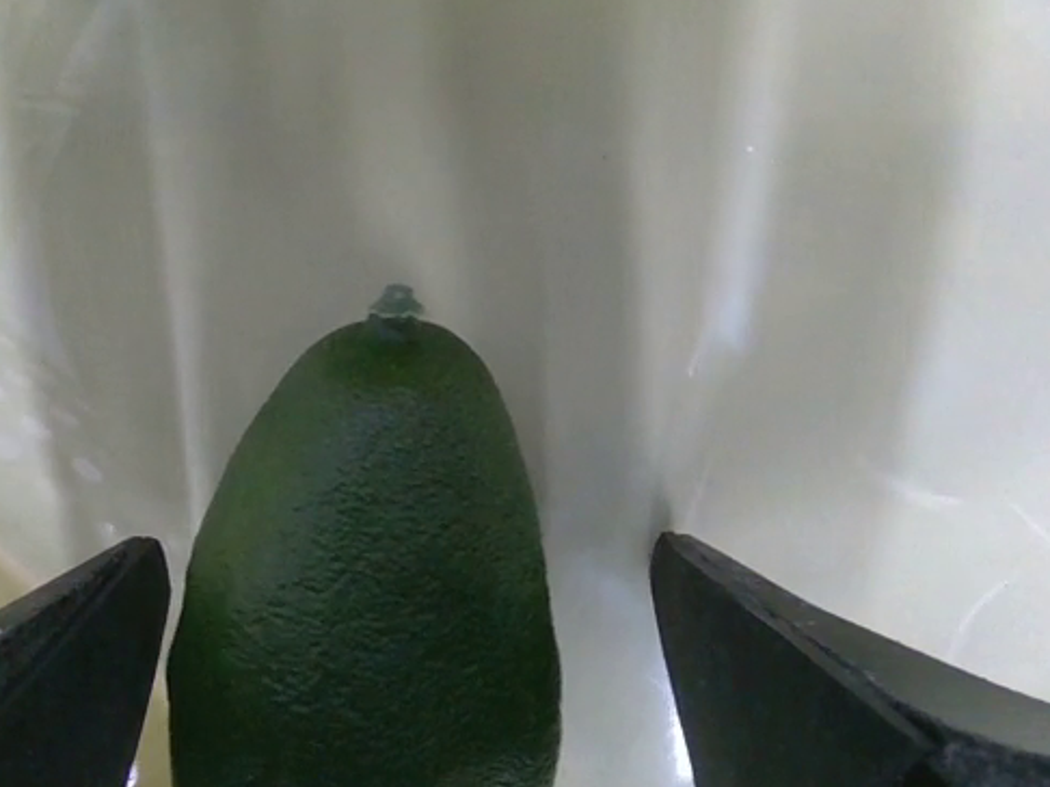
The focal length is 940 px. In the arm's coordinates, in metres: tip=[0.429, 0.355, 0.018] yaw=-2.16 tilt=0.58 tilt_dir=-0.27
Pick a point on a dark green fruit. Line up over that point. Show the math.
Dark green fruit: pixel (361, 658)
Spot straight below the gripper: (407, 557)
Gap right in the image ≈ 0.004 m
Gap up in the image ≈ 0.009 m, after correcting for the viewing angle (in raw pixels, the point is below the landing spot)
Image right, in the arm's axes = (cos(yaw), sin(yaw)) = (cos(-2.16), sin(-2.16)) = (-0.556, -0.831)
Image up, in the arm's axes = (-sin(yaw), cos(yaw)) = (0.831, -0.556)
Move = gap right × image right + gap up × image up = 0.004 × (-0.556, -0.831) + 0.009 × (0.831, -0.556) = (0.005, -0.008) m
Goal = tip + move = (0.429, 0.355) + (0.005, -0.008) = (0.434, 0.347) m
Length of the move = √(0.005² + (-0.008)²) = 0.009 m
Lined up already (within 0.02 m)? 0.009 < 0.02, so yes
